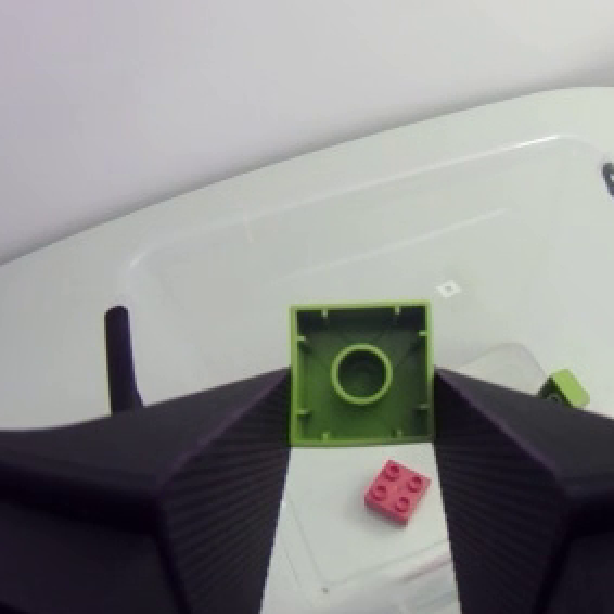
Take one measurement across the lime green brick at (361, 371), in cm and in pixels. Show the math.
Real size ~ 3.1 cm
Endpoints: (361, 304), (361, 443)
Size in pixels = 443 - 304 = 139 px
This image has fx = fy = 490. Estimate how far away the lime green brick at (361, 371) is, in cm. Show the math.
Distance = focal length * real size / size in pixels = 490 * 3.1 / 139 = 10.9 cm
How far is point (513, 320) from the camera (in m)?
0.357
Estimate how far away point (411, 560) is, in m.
0.265
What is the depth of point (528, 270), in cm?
32.6
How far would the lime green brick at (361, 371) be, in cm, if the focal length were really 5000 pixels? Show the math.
Distance = focal length * real size / size in pixels = 5000 * 3.1 / 139 = 111.5 cm
